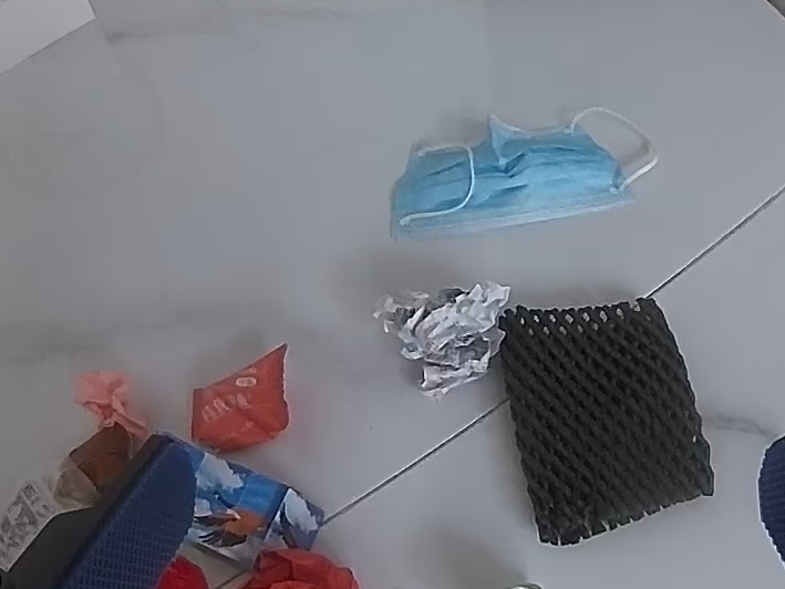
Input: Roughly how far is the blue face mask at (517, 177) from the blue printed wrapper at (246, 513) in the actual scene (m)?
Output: 0.269
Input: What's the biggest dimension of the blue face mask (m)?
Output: 0.192
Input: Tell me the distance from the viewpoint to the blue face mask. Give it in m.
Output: 0.451
